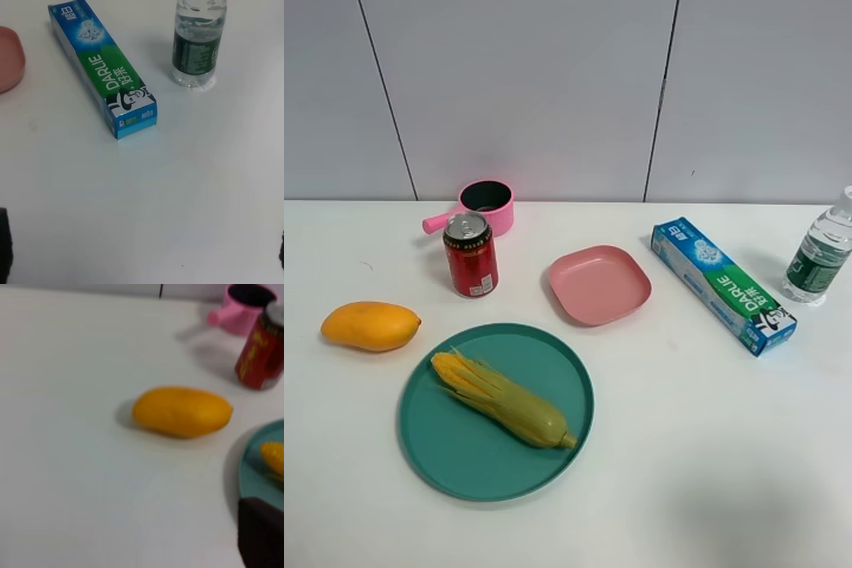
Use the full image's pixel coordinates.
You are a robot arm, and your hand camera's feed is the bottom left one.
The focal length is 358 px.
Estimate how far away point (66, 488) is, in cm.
41.1
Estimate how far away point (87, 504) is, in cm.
40.1
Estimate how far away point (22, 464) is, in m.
0.428
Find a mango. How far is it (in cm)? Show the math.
Location: (183, 411)
Edge pixels: (133, 405), (229, 419)
Apparent size = √((229 − 133)² + (419 − 405)²) = 97 px
Physical size ≈ 12.1 cm
Distance = focal length × physical size ÷ apparent size = 358 × 12.1 ÷ 97 = 44.7 cm
